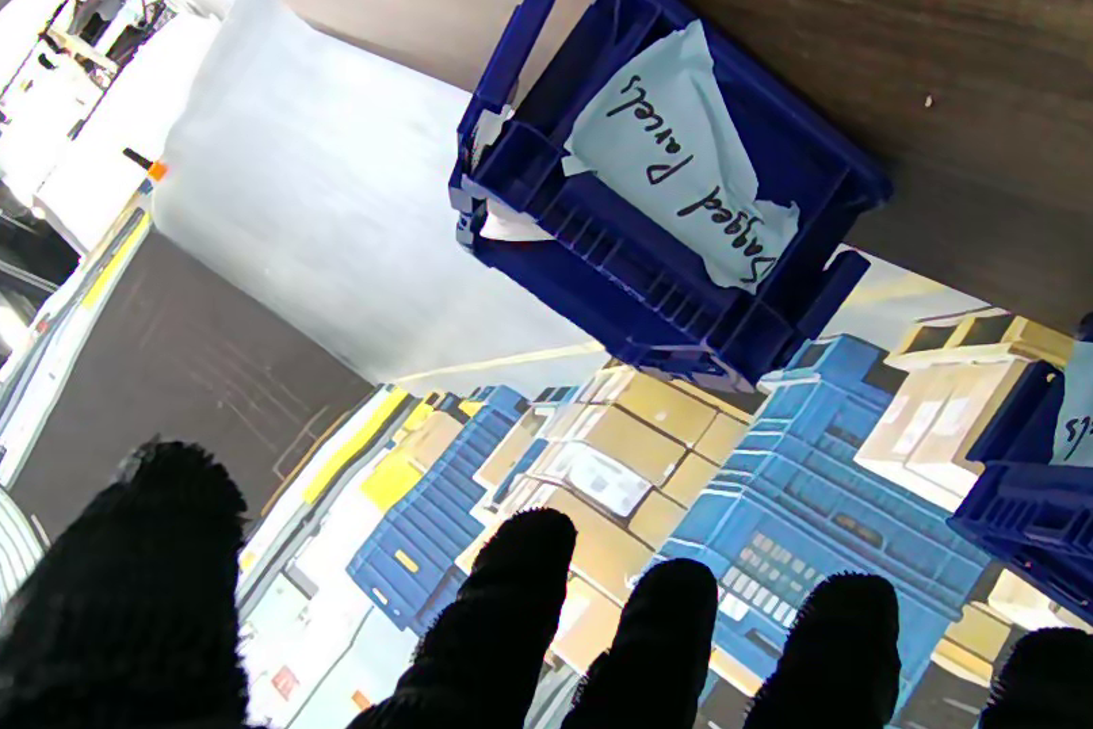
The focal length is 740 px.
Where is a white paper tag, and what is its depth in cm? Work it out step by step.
Location: (653, 137)
Opposite edges: (609, 81), (798, 219)
Apparent span = √((798 - 609)² + (219 - 81)²) = 234 px
Real span ≈ 11.8 cm
Distance = focal length · real span / apparent span = 740 · 11.8 / 234 = 37.3 cm
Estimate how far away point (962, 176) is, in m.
0.369
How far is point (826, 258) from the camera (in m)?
0.387
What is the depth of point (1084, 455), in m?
0.338
